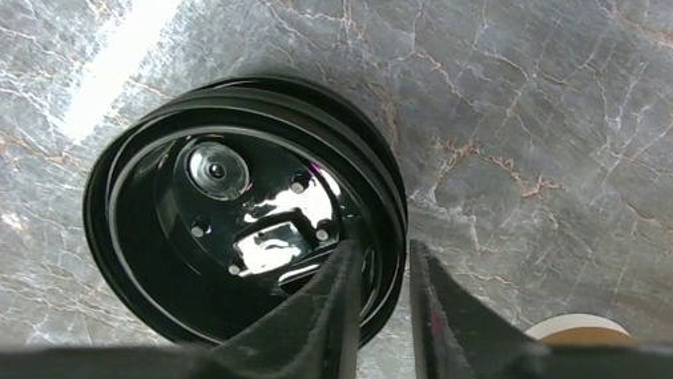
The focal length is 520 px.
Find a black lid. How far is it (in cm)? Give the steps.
Pixel: (234, 212)
Edge pixels: (82, 206), (406, 212)
Size in pixels = √((406 − 82)² + (212 − 206)²) = 324 px
True size ≈ 9.0 cm
Depth = focal length × true size ÷ size in pixels = 520 × 9.0 ÷ 324 = 14.4 cm
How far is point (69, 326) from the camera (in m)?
0.217
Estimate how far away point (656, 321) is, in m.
0.218
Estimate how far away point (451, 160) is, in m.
0.191
